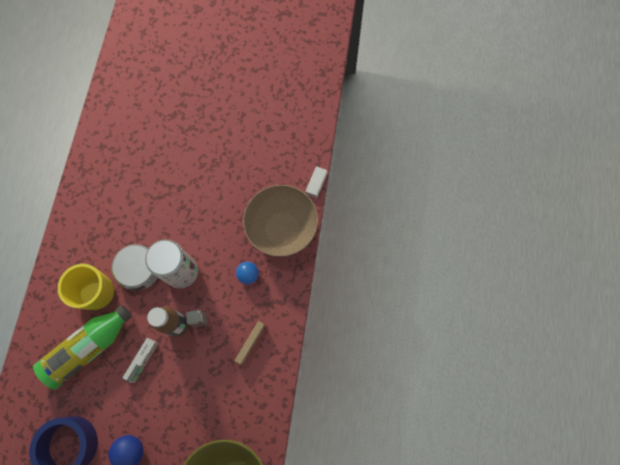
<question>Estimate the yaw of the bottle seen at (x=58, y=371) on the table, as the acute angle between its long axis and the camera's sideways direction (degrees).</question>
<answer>41</answer>
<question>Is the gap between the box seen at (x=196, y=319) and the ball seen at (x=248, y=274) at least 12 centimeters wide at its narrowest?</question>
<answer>No.</answer>
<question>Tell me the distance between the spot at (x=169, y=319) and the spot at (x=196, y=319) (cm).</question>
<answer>6</answer>
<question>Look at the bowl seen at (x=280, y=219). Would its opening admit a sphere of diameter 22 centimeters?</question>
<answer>No.</answer>
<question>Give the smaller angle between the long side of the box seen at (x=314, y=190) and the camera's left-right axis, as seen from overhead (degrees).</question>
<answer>68</answer>
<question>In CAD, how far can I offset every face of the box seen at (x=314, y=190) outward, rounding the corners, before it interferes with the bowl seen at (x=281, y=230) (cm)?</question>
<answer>3</answer>
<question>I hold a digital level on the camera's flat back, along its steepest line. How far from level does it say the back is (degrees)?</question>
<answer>16</answer>
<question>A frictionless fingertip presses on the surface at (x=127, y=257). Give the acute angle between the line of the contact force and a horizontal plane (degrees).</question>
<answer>90</answer>
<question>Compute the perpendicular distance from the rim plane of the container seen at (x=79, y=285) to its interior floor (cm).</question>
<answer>7</answer>
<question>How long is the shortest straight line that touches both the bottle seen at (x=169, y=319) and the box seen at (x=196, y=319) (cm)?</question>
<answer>1</answer>
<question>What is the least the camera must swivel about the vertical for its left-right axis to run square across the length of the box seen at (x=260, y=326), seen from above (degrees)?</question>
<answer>33</answer>
